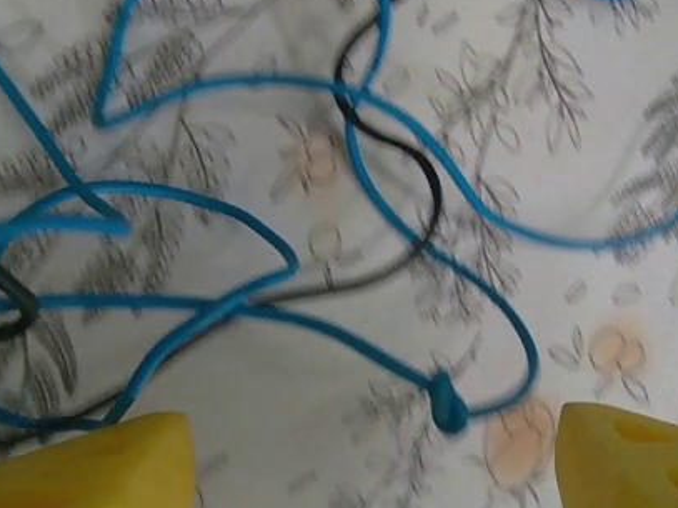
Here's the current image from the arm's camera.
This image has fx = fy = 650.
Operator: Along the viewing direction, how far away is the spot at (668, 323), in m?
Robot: 0.14 m
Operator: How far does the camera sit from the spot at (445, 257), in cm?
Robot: 12 cm
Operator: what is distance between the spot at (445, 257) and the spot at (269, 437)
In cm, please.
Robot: 5 cm
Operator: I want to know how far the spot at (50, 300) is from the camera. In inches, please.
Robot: 4 in
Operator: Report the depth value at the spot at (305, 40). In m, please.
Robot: 0.11 m
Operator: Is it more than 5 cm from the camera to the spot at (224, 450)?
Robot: yes
